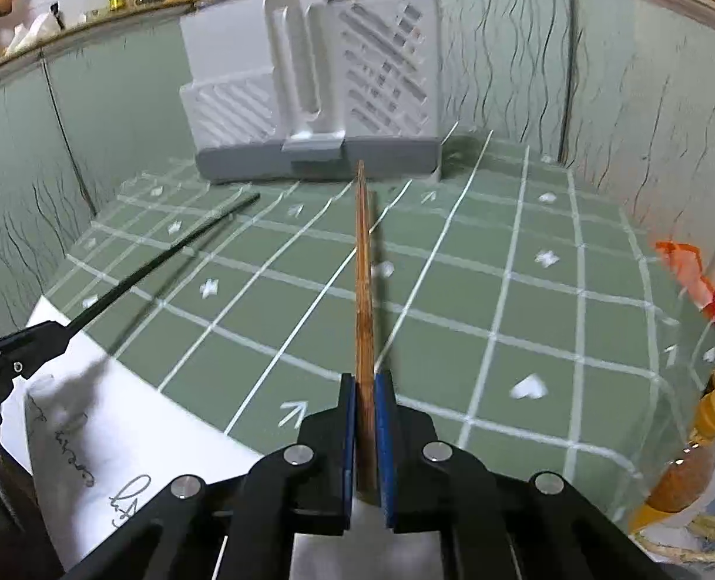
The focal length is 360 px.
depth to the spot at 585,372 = 5.8 inches
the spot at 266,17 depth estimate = 8.8 inches
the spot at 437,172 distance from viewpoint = 11.7 inches
